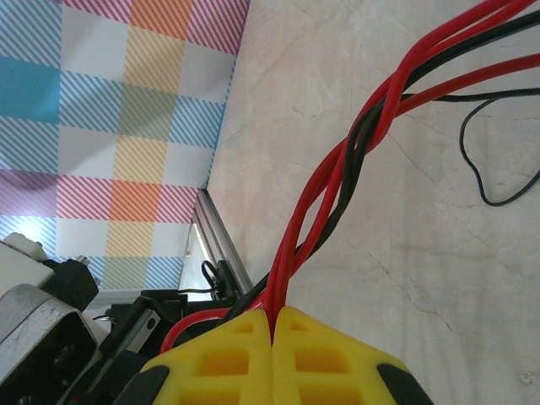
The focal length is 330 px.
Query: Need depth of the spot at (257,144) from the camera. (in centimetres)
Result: Approx. 43.0 cm.
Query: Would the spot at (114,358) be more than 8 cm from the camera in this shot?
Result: Yes.
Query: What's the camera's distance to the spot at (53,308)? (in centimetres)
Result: Approx. 10.8 cm.
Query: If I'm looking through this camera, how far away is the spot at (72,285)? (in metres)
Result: Approx. 0.122 m.
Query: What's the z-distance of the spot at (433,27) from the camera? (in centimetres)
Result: Approx. 20.4 cm.
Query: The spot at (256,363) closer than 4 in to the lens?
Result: Yes.
